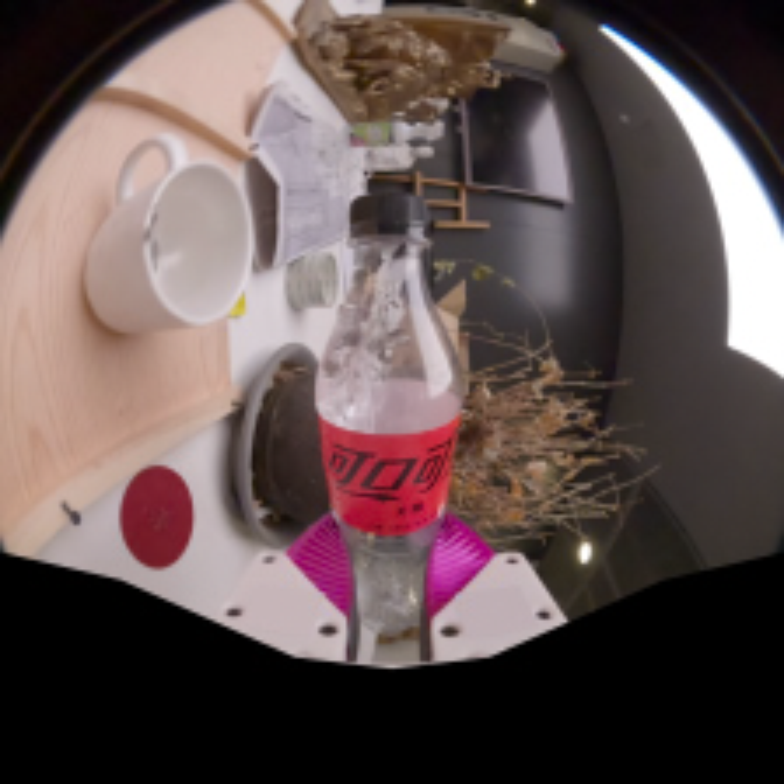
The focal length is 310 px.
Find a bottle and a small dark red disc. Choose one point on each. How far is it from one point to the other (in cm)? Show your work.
Bottle: at (386, 383), depth: about 8.3 cm
Small dark red disc: at (155, 516), depth: about 16.4 cm
Offset across the image: about 20.8 cm
Depth offset = 16.4 - 8.3 = 8.1 cm
Straight-line distance = sqrt(offset across the image^2 + depth offset^2) = sqrt(20.8^2 + 8.1^2) = 22.3 cm
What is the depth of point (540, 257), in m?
2.061
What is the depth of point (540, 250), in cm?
203.9
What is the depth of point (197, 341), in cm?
22.4
